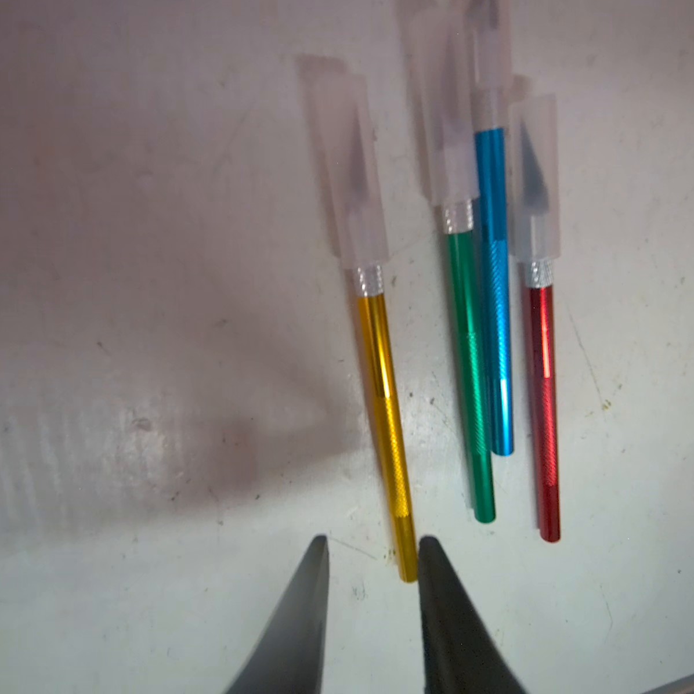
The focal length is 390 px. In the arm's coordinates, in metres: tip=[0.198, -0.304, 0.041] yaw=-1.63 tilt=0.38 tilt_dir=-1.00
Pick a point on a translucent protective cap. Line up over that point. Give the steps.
Translucent protective cap: at (353, 178)
Where the gripper would land: (343, 488)
Gap right in the image ≈ 0.004 m
Gap up in the image ≈ 0.086 m
Image right, in the arm's axes = (cos(yaw), sin(yaw)) = (cos(-1.63), sin(-1.63)) = (-0.059, -0.998)
Image up, in the arm's axes = (-sin(yaw), cos(yaw)) = (0.998, -0.059)
Move = gap right · image right + gap up · image up = 0.004 · (-0.059, -0.998) + 0.086 · (0.998, -0.059) = (0.086, -0.009) m
New position = tip + move = (0.198, -0.304) + (0.086, -0.009) = (0.284, -0.313) m
Distance to move = √(0.086² + (-0.009)²) = 0.086 m
Lined up to begin with (within 0.02 m)? 0.086 ≥ 0.02, so no
